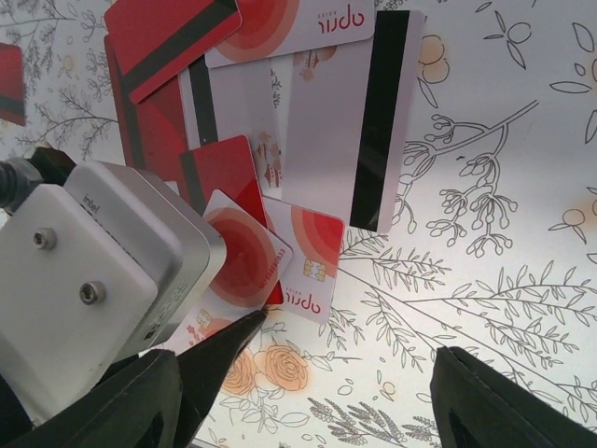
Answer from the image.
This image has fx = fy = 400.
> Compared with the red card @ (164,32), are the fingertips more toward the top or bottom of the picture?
The fingertips are closer to the bottom edge than the red card @ (164,32).
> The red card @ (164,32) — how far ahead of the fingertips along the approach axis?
Only counting the approach direction, the red card @ (164,32) is forward of the fingertip plane by 15.3 centimeters.
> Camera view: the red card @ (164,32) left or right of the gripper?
The side of the gripper that the red card @ (164,32) is on is the left.
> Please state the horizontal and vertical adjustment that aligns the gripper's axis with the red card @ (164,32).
Aligning the claw with the red card @ (164,32) in the end effector's frame takes 7.7 centimeters to the left and 7.5 centimeters up.
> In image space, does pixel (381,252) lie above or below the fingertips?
In the camera image, pixel (381,252) is above the fingertips.
